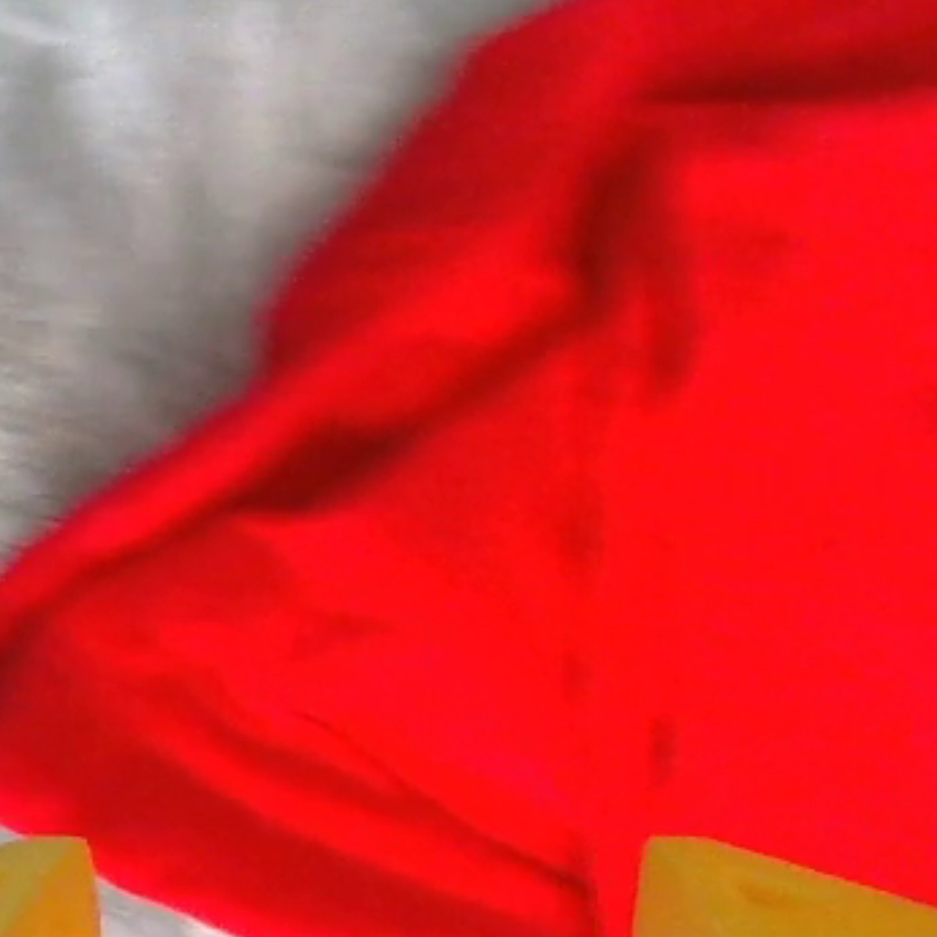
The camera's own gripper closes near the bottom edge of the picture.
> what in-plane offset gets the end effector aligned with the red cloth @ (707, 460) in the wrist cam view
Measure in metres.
That's 0.054 m to the right and 0.005 m up.
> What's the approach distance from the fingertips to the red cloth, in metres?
0.085 m from the fingertips.
